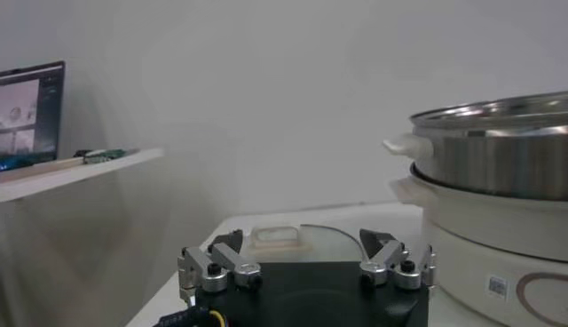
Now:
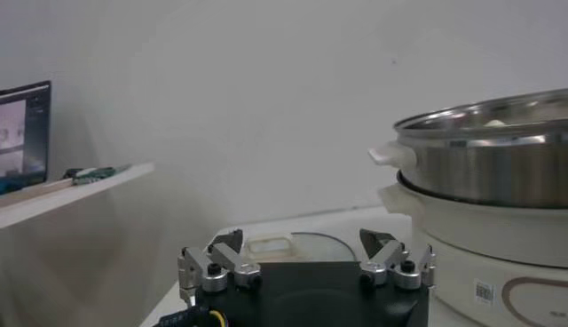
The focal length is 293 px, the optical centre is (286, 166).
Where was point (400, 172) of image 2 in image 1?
[414, 165]
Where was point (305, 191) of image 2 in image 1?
[312, 184]
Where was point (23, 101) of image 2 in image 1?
[36, 81]
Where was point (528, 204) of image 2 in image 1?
[549, 197]
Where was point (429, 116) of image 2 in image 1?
[446, 112]
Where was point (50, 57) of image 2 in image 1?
[65, 38]
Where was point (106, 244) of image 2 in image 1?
[112, 228]
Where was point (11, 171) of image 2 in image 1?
[21, 150]
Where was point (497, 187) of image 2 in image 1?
[516, 179]
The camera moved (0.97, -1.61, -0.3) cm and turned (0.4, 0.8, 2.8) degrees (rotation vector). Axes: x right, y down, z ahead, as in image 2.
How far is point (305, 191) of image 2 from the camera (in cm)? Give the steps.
Match in image 1: (312, 184)
Lens distortion: small
Without the rotation = (312, 184) rotated by (-0.4, -0.8, -2.8) degrees = (309, 185)
Parallax in y = 185 - 191 = -6 px, too small to triangulate
Estimated depth ~ 72.9 cm
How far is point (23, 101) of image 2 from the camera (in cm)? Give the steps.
Match in image 1: (36, 81)
Lens distortion: small
Without the rotation = (36, 81) rotated by (-0.4, -0.8, -2.8) degrees = (25, 95)
Parallax in y = 95 - 101 = -6 px, too small to triangulate
Estimated depth ~ 68.5 cm
